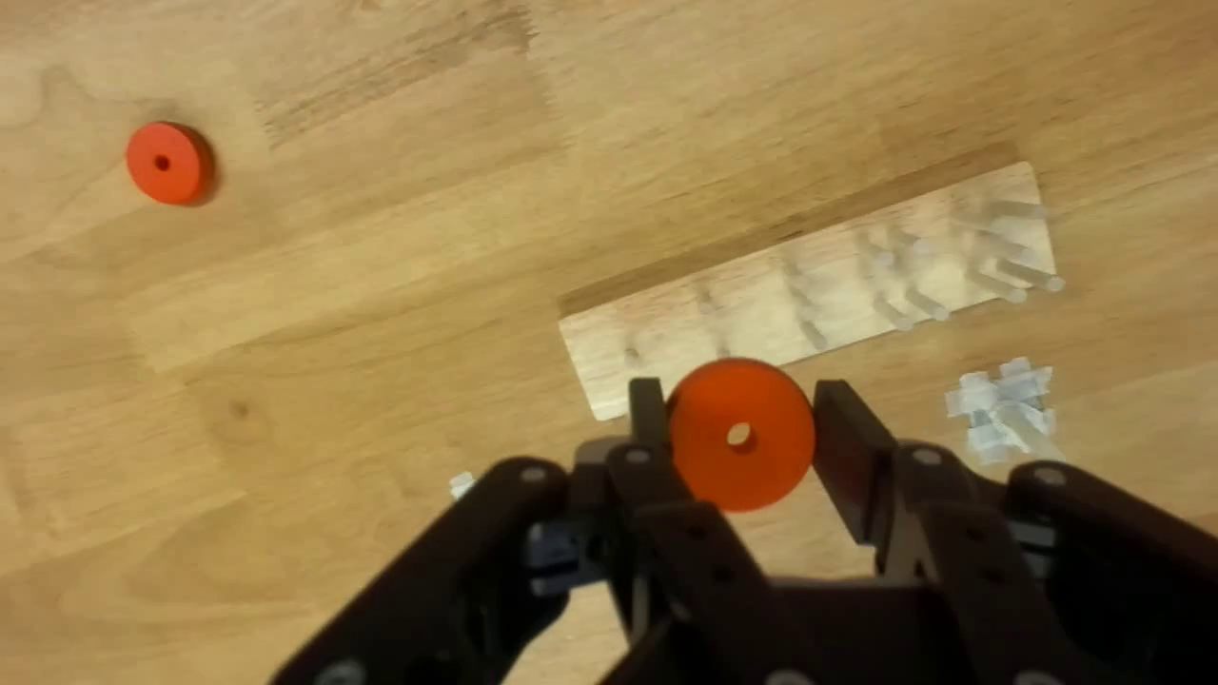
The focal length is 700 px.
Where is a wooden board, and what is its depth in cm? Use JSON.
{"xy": [756, 318], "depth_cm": 31.9}
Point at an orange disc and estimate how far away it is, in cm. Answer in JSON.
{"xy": [736, 471], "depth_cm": 16.3}
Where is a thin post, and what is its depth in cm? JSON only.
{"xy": [1028, 434], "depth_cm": 33.4}
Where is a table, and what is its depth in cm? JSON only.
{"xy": [332, 314], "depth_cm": 34.4}
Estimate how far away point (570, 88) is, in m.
0.310
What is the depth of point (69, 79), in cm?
32.4
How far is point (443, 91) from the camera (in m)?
0.314
